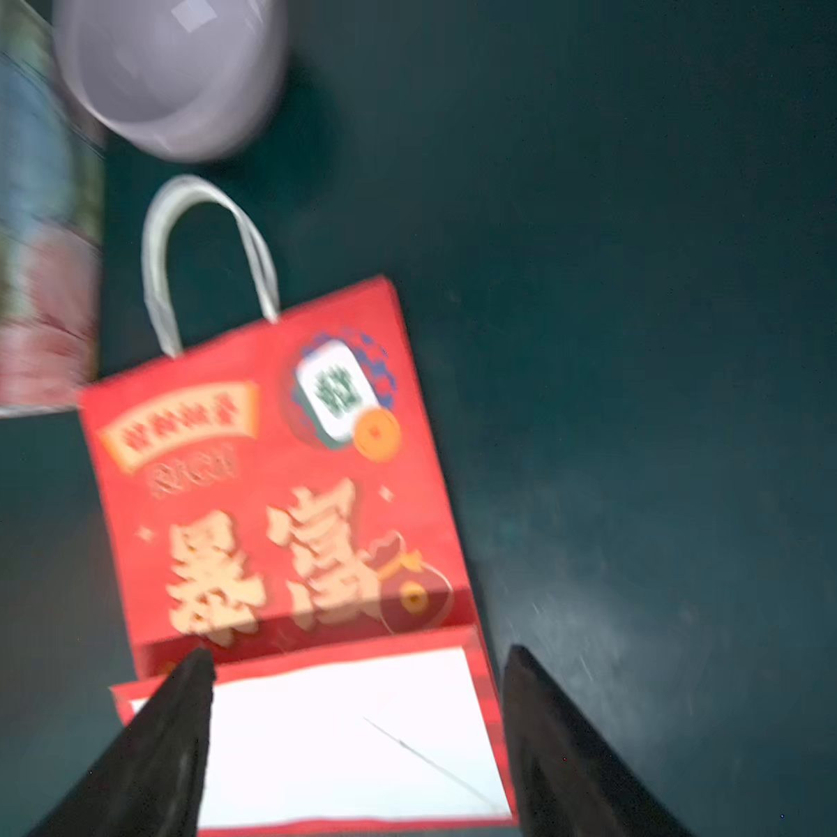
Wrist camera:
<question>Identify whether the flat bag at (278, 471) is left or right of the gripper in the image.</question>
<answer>Left</answer>
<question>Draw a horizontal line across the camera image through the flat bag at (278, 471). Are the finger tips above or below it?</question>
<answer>Below</answer>
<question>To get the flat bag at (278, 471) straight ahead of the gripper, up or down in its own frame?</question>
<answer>Down</answer>
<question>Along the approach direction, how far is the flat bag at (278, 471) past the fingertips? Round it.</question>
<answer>16 centimetres</answer>
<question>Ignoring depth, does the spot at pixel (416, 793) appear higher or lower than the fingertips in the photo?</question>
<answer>Lower</answer>
